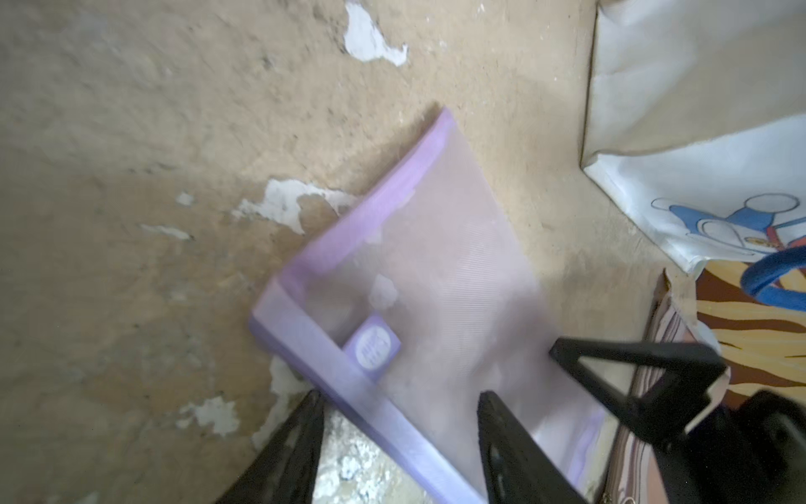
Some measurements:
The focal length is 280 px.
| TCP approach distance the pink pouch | 49 mm. |
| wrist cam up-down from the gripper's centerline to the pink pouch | 28 mm up. |
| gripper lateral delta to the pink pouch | 9 mm to the right. |
